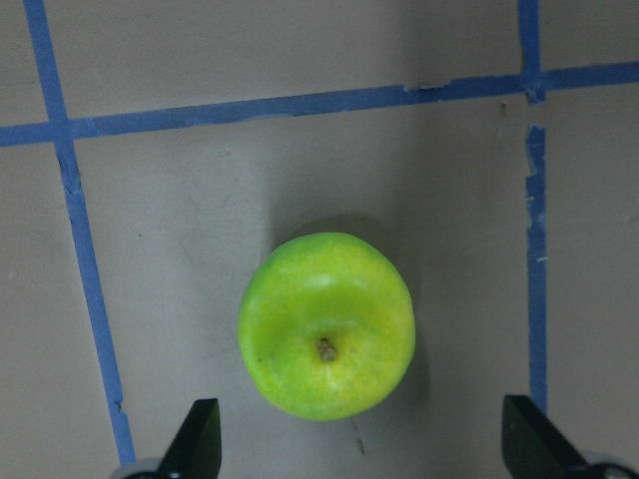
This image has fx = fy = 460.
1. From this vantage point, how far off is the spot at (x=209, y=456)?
About 5.2 inches.
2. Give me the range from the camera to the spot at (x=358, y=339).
About 7.4 inches.
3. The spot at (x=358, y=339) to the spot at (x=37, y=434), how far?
About 8.5 inches.
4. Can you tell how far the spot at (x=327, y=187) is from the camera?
About 9.4 inches.
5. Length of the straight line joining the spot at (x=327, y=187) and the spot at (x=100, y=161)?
About 4.6 inches.
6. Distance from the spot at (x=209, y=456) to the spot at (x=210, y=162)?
About 5.8 inches.
